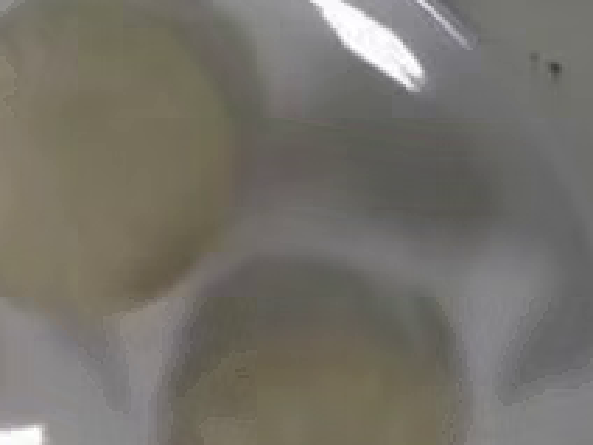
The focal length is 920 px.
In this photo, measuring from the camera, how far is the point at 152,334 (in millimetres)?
249

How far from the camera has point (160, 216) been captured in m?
0.24

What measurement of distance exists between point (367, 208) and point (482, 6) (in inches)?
2.74

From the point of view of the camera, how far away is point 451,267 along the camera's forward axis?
0.825ft

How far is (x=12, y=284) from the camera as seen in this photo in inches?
9.30

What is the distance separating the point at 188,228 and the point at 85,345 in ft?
0.14

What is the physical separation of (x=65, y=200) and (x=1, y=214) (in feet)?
0.06

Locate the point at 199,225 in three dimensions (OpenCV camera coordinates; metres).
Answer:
(-0.026, 0.001, 0.244)

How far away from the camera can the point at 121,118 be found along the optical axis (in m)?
0.24

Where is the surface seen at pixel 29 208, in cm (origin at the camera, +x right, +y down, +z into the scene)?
(-6.9, -0.3, 23.3)

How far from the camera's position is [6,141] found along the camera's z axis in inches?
9.16

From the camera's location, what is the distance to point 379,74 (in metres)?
0.24

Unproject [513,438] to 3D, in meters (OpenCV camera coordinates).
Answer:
(0.060, 0.060, 0.255)

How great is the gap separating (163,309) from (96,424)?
0.120 feet

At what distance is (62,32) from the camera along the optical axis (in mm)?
236

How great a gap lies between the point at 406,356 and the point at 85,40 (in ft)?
0.40

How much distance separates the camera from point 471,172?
0.24 metres

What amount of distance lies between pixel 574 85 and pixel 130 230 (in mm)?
136
